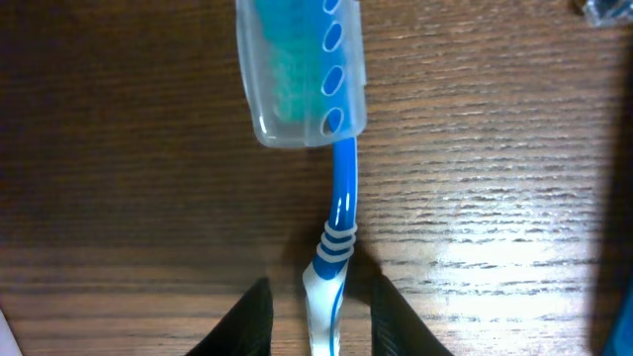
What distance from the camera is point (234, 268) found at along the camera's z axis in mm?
98

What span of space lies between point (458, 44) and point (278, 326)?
96 millimetres

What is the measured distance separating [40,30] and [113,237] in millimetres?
58

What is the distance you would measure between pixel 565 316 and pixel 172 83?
0.429 feet

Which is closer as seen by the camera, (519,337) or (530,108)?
(530,108)

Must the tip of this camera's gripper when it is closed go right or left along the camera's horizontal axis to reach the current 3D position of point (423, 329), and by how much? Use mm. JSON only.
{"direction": "right", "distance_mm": 22}

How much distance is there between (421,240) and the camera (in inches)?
3.56

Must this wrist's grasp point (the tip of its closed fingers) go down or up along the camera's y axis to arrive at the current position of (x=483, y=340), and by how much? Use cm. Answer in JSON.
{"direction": "down", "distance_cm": 1.7}

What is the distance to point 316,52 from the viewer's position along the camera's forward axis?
2.79 inches

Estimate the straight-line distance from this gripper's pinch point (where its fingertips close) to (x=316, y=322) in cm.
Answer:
0.9

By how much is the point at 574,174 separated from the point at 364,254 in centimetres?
5.8

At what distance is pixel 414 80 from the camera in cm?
7.6

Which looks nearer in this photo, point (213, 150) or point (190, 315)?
point (213, 150)

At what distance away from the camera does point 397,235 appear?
91 mm

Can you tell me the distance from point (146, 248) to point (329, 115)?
6.9 cm

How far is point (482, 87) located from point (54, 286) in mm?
140

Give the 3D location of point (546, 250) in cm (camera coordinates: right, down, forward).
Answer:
(6.5, 2.1, 8.9)

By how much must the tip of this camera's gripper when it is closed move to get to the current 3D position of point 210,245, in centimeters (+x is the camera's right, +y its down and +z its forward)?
(-3.1, -1.4, 0.0)

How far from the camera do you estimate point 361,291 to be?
0.098m

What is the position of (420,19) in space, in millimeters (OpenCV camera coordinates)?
(24, -35, 72)

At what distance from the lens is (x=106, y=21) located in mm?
76

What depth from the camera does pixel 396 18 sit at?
7.2cm

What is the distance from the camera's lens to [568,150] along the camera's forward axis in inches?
3.13

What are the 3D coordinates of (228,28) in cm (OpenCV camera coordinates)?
(-2.0, -3.5, 7.5)
